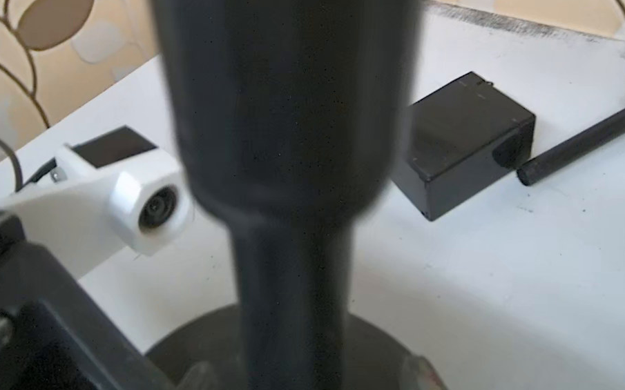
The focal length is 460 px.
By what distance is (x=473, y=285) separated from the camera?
32.5 cm

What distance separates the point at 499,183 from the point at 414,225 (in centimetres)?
7.7

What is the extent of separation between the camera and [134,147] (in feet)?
0.689

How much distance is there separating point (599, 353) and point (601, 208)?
104 millimetres

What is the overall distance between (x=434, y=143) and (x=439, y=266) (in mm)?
84

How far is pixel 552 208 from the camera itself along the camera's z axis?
350 mm

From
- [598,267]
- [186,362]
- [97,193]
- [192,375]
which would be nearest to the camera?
[192,375]

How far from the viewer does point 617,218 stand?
33.6cm

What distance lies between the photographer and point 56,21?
0.529m

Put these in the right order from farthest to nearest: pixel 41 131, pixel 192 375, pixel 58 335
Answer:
pixel 41 131 > pixel 58 335 > pixel 192 375

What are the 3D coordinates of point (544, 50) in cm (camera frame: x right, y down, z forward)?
(24.1, -14.1, 47.3)

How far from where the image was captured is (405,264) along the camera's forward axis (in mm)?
344

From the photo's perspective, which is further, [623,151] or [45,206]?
[623,151]

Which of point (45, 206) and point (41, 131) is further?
point (41, 131)

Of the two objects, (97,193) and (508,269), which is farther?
(508,269)

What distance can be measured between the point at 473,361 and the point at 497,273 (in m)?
0.061

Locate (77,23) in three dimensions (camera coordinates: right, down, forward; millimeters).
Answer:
(-292, -199, 546)

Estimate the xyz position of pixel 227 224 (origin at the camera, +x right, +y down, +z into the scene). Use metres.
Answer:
(-0.012, 0.003, 0.064)

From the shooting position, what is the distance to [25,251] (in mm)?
134

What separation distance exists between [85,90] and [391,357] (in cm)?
57.4

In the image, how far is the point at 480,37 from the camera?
508 mm

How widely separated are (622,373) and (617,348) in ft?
0.044

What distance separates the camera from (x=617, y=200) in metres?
0.345
